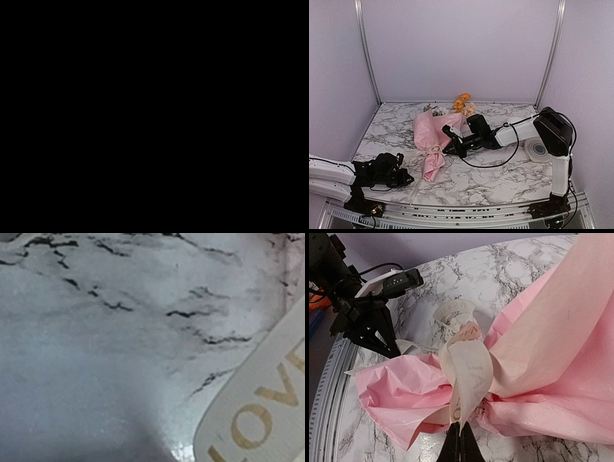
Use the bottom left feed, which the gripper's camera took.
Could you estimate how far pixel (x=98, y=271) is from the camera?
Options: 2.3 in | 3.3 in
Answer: 3.3 in
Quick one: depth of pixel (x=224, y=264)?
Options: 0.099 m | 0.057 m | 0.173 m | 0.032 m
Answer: 0.099 m
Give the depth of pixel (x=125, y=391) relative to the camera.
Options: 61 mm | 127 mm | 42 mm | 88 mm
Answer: 88 mm
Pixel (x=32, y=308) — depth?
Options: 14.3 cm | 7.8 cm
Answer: 7.8 cm
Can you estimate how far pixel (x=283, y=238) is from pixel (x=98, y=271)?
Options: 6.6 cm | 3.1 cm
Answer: 6.6 cm
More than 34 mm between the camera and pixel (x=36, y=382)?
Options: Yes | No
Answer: Yes
